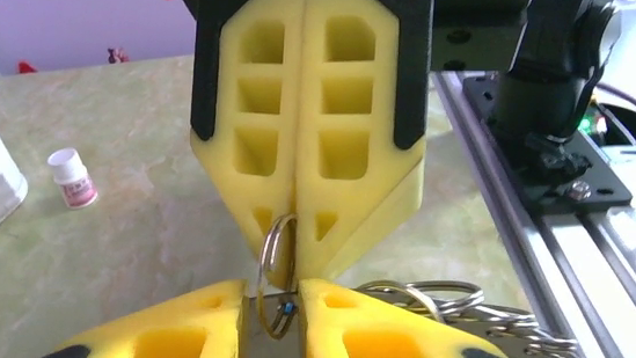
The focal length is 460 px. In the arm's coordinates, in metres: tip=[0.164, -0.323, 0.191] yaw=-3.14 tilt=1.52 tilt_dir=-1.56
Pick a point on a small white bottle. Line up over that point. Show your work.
Small white bottle: pixel (78, 189)
Where the gripper would land: (272, 272)
Offset right in the image ≈ -0.208 m
Offset up in the image ≈ 0.248 m
Image right, in the arm's axes = (cos(yaw), sin(yaw)) = (cos(-3.14), sin(-3.14)) = (-1.000, -0.002)
Image up, in the arm's axes = (-sin(yaw), cos(yaw)) = (0.002, -1.000)
Move = offset right * image right + offset up * image up = -0.208 * (-1.000, -0.002) + 0.248 * (0.002, -1.000) = (0.208, -0.248) m
Target = tip + move = (0.164, -0.323) + (0.208, -0.248) = (0.372, -0.571) m
Length of the move = sqrt(0.208^2 + (-0.248)^2) = 0.324 m
Already lined up (within 0.02 m)? 0.324 >= 0.02, so no
